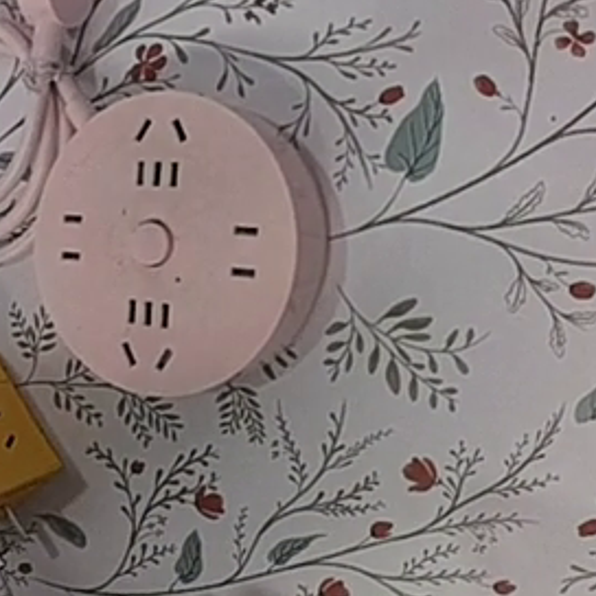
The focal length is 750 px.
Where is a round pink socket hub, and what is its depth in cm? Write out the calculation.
Position in the image: (185, 242)
Endpoints: (180, 90), (180, 397)
Size in pixels = 397 − 90 = 307 px
Physical size ≈ 9.8 cm
Depth = focal length × physical size ÷ size in pixels = 750 × 9.8 ÷ 307 = 23.9 cm
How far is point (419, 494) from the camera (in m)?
0.246
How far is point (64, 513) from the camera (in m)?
0.293
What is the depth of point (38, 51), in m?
0.252
